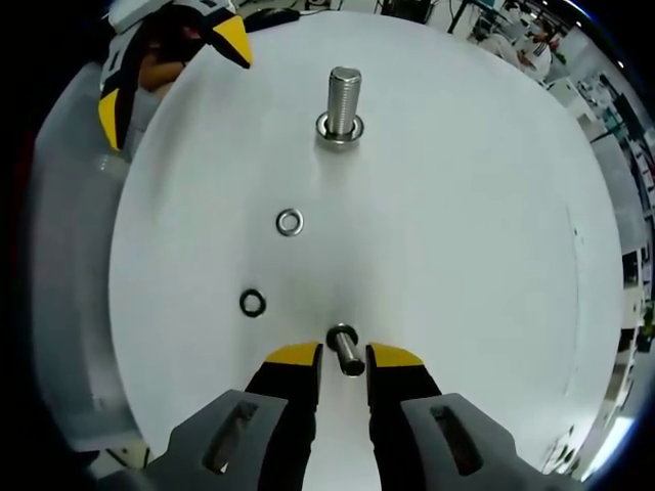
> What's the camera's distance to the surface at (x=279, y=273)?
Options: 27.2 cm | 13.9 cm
13.9 cm
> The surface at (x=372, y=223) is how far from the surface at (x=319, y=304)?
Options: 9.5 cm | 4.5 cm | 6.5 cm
6.5 cm
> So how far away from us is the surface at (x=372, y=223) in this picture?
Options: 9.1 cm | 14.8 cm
14.8 cm
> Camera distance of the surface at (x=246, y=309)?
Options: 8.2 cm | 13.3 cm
13.3 cm
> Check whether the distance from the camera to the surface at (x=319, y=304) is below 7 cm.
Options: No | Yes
No
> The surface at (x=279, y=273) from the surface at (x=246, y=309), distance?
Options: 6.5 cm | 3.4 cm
3.4 cm
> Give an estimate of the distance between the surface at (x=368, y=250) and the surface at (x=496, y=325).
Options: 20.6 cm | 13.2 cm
13.2 cm
